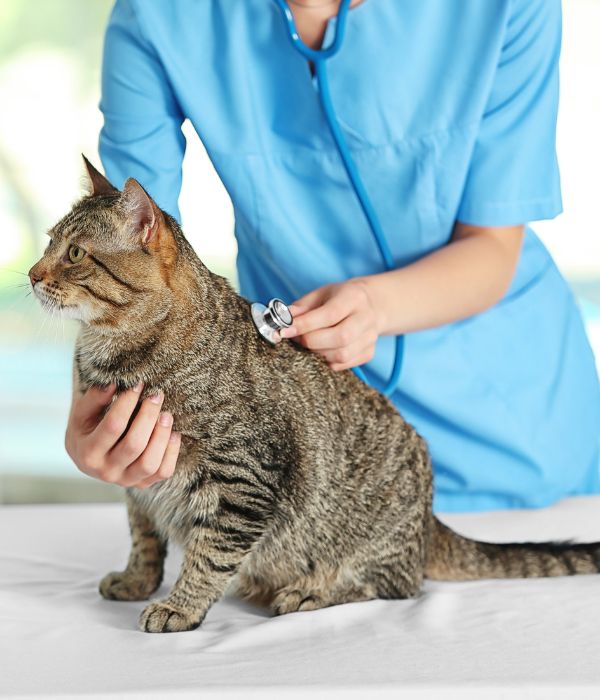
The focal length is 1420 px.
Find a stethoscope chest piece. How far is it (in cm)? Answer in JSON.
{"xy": [271, 319], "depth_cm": 134.8}
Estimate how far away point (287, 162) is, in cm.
158.0
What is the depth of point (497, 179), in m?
1.552
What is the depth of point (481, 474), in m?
1.658
